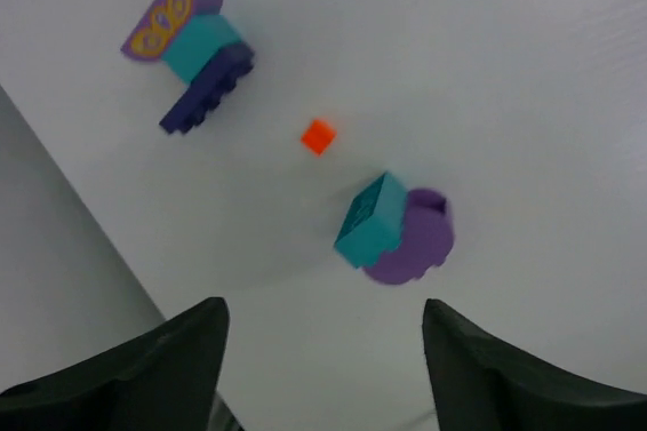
Which of the tiny orange brick near [318, 137] or the teal brick near [198, 41] sits with a smaller gap to the image's lower border?
The tiny orange brick.

Should an alarm that triggers when the teal brick near [198, 41] is left of the gripper in the camera view stay silent?
No.

If a flashlight at the tiny orange brick near [318, 137] were aimed straight at the teal brick near [198, 41], which way across the photo would its beam point, right or left?
Left.

